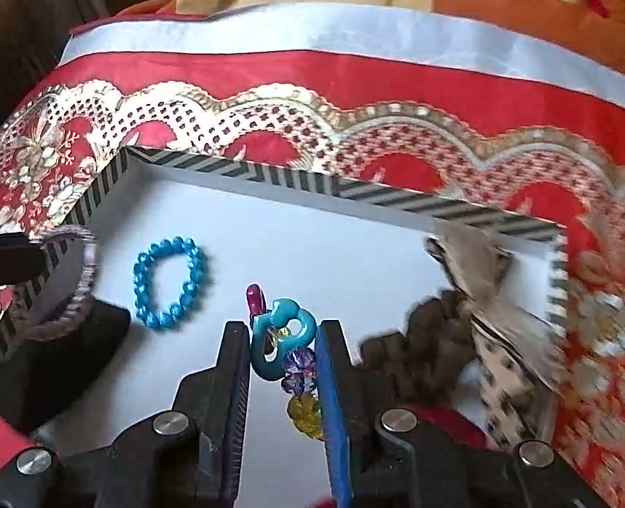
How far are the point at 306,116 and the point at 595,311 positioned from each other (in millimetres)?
248

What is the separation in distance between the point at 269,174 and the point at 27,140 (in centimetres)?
32.0

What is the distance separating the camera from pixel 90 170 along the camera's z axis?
380mm

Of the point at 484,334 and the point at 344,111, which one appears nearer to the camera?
the point at 484,334

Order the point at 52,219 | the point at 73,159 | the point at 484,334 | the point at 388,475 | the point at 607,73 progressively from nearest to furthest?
1. the point at 388,475
2. the point at 484,334
3. the point at 607,73
4. the point at 52,219
5. the point at 73,159

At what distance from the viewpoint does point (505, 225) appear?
0.854 feet

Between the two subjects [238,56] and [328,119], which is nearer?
[328,119]

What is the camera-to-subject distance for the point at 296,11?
1.149 ft

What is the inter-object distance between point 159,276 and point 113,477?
0.837ft

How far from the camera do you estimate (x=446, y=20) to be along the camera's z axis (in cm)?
30.9

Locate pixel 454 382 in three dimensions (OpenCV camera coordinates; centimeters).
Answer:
(7.3, 6.6, 21.8)

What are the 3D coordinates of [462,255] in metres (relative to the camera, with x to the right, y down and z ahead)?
(0.084, 0.002, 0.243)

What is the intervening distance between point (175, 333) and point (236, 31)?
0.900ft

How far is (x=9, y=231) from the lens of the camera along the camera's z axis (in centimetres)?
35.2

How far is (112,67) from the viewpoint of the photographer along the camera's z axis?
40.1 centimetres

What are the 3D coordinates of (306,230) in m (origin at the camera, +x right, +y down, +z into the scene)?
(-0.004, -0.016, 0.307)

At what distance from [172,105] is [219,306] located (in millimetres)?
196

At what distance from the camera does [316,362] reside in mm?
118

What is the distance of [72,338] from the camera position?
24.5cm

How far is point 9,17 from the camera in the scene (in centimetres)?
50.0

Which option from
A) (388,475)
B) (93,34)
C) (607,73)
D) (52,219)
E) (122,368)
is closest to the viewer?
(388,475)

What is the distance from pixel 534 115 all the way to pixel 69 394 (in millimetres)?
368

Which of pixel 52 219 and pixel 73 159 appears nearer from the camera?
pixel 52 219
